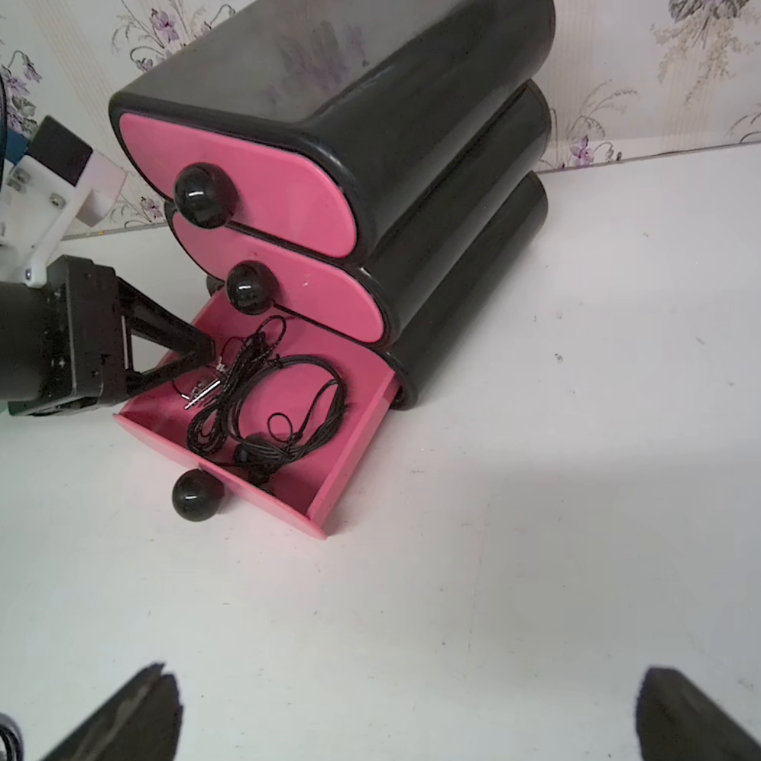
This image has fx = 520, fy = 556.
**quick one: in the image, would the bottom drawer near (x=156, y=422) go down or up to get to the round black knob near (x=206, y=200)?
A) up
B) down**
A

**Looking at this wrist camera image, in which direction, left or right, would the round black knob near (x=206, y=200) have to be shifted to sit in line with the gripper?
A) right
B) left**
A

**Would the gripper's fingertips stop short of the bottom drawer near (x=156, y=422) on a forward move of 16 cm?
A) No
B) Yes**
B

**Would the gripper be moving away from the bottom drawer near (x=156, y=422) if it shifted to the right?
A) Yes
B) No**
A

